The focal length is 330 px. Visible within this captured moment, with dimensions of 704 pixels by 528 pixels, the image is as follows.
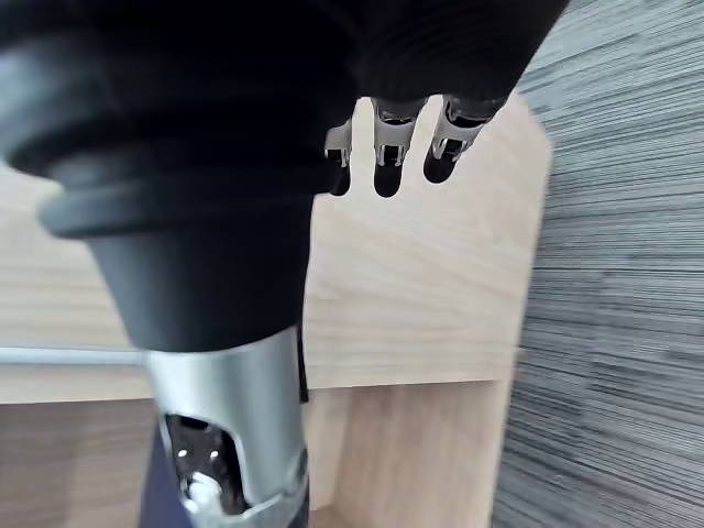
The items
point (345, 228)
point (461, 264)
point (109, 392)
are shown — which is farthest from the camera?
point (461, 264)

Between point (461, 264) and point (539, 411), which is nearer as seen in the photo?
point (461, 264)

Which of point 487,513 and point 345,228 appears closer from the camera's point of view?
point 345,228

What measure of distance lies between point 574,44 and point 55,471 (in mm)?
1085

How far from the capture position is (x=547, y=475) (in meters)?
0.528

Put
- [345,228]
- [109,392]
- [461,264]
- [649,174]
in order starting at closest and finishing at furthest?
[109,392]
[345,228]
[461,264]
[649,174]

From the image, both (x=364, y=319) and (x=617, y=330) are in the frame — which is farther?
(x=617, y=330)

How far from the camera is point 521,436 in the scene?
0.567m

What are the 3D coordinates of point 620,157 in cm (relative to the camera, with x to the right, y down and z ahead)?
(44.9, -19.3, 52.2)

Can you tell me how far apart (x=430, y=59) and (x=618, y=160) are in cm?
64.3

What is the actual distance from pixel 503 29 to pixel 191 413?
97mm

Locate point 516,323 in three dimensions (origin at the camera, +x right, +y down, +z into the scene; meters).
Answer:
(0.295, 0.079, 0.556)

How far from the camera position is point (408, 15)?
0.056 meters

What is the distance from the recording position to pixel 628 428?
46.4cm

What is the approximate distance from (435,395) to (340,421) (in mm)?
238

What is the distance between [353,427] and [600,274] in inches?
22.28

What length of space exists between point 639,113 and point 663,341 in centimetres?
35.6

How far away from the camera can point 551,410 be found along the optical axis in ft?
1.774

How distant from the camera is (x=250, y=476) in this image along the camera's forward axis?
0.069 metres

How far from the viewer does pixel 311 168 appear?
0.063m

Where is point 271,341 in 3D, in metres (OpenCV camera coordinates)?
(-0.014, 0.013, 0.066)

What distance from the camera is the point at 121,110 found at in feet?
0.154

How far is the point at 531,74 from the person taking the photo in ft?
2.158
